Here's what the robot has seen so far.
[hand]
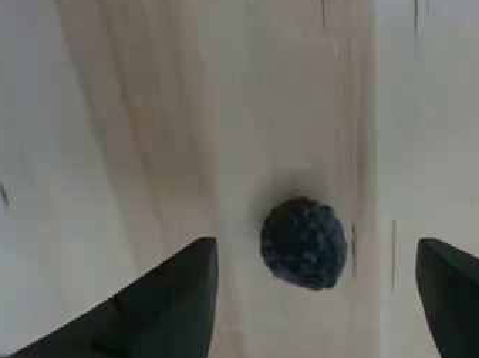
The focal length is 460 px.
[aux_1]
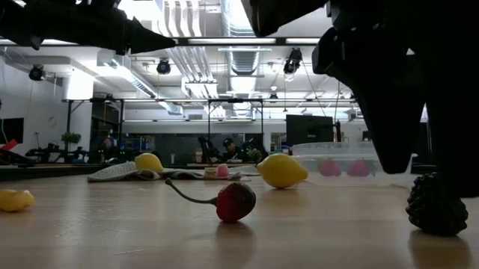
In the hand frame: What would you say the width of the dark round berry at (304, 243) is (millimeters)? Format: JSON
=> {"value_mm": 23}
